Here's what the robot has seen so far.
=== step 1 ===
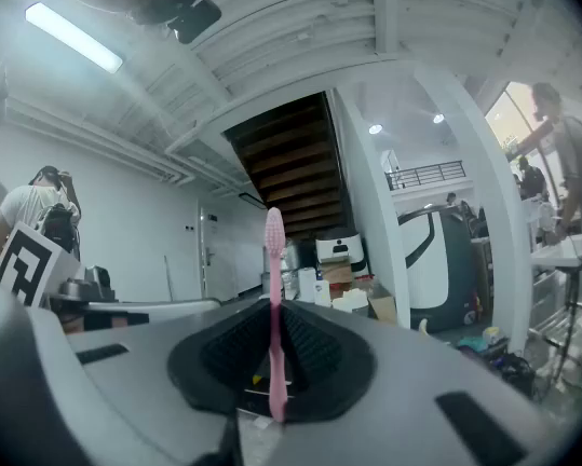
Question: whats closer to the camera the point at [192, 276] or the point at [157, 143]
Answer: the point at [157, 143]

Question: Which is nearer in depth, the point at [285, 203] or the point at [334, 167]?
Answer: the point at [334, 167]

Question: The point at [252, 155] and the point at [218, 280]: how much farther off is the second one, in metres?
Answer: about 0.96 m

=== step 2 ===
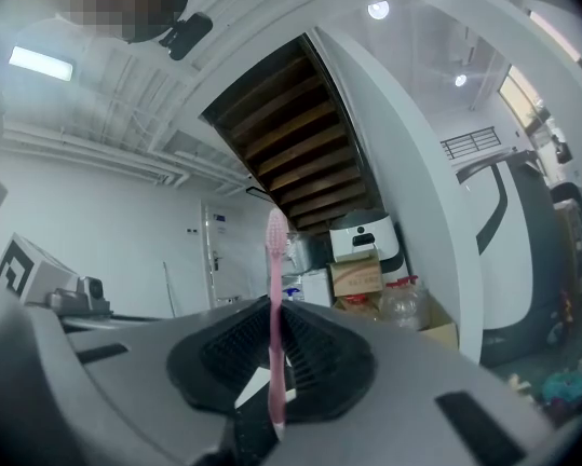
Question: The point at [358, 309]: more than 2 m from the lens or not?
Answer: no

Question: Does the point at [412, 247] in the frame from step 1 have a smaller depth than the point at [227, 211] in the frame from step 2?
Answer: yes

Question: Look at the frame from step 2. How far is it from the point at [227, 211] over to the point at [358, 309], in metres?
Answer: about 2.80 m

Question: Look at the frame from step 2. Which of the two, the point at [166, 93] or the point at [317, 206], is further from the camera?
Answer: the point at [317, 206]

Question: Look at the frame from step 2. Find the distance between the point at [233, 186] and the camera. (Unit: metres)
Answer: about 2.87 m

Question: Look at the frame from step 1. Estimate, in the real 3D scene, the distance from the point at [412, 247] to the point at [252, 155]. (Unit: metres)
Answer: about 2.02 m

